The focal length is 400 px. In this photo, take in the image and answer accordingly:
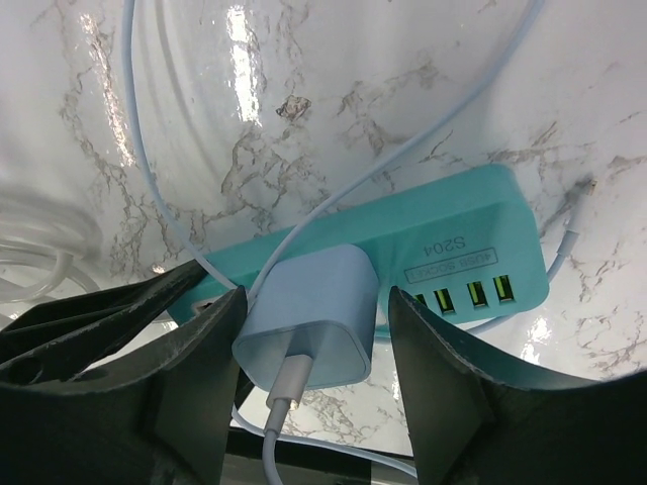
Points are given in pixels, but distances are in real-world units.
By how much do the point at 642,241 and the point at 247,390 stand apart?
0.180 metres

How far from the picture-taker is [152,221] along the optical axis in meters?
0.196

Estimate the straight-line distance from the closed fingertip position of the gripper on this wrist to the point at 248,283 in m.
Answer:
0.034

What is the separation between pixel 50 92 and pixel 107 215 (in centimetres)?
6.0

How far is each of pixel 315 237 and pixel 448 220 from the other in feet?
0.177

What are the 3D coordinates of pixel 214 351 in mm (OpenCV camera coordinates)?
(-28, 28, 104)

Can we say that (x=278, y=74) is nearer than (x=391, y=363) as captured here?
Yes

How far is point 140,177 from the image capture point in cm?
18.3

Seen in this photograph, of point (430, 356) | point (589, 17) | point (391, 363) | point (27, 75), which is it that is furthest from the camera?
point (391, 363)

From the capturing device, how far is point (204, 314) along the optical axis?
116mm

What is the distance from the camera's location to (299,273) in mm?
147

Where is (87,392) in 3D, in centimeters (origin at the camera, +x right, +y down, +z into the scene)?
(-3.2, 2.0, 5.4)

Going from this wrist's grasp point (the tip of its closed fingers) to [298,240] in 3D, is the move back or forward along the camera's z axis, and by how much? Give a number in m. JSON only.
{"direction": "forward", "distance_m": 0.019}

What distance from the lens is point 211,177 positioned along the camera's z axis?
0.578 feet

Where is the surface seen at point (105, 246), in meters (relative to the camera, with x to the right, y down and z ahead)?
(-0.116, 0.001, 0.211)

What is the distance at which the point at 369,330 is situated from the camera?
12.9 cm

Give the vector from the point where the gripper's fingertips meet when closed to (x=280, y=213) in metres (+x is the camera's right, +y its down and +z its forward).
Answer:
(-0.017, -0.034, 0.031)

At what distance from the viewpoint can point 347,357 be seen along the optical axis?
12.5 cm

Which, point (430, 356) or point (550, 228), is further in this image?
point (550, 228)

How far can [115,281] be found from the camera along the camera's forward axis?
22.4 centimetres

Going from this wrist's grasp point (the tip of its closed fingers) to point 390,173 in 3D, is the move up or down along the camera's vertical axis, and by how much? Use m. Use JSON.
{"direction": "up", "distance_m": 0.049}

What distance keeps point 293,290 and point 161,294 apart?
61 millimetres

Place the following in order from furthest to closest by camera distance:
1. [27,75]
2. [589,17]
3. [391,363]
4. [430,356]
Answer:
[391,363]
[27,75]
[589,17]
[430,356]

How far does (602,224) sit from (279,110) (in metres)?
0.136

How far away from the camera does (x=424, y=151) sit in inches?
6.03

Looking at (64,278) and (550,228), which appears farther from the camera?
(64,278)

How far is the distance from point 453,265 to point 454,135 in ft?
0.159
